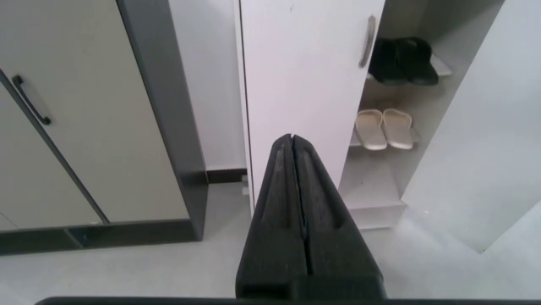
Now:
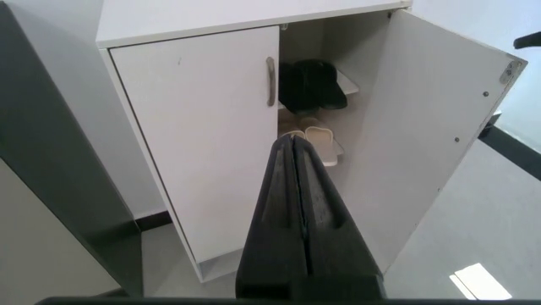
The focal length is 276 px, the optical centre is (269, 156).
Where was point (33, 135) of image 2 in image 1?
[156, 66]
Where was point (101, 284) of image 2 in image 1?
[176, 213]
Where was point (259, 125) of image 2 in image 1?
[347, 86]
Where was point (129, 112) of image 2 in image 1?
[239, 51]
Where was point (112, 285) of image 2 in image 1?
[184, 215]
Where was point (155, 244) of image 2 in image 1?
[219, 197]
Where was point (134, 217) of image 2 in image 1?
[207, 168]
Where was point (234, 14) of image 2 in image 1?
out of view
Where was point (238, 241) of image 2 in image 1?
hidden
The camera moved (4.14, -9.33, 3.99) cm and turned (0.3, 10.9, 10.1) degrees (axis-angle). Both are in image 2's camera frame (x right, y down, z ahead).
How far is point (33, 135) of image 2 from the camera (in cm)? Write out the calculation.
In image 1: (156, 66)
Lens distortion: small
Corrected for the turn = (156, 66) rotated by (-0.3, -10.9, -10.1) degrees = (73, 86)
Shift in y = 86 - 135 = -49 px
Pixels from centre = 86 - 156 = -70 px
Depth = (focal length * move down - pixels from centre * move ahead) / shift = (276 * (-9.33) - (-70) * 3.99) / (-49) = (-2575.08 - (-279.3)) / (-49) = -2295.78 / (-49) = 46.9 cm
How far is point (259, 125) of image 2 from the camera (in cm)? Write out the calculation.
In image 1: (347, 86)
Lens distortion: small
Corrected for the turn = (347, 86) rotated by (-0.3, -10.9, -10.1) degrees = (280, 82)
Shift in y = 82 - 125 = -43 px
Pixels from centre = 82 - 156 = -74 px
Depth = (focal length * move down - pixels from centre * move ahead) / shift = (276 * (-9.33) - (-74) * 3.99) / (-43) = (-2575.08 - (-295.26)) / (-43) = -2279.82 / (-43) = 53.0 cm
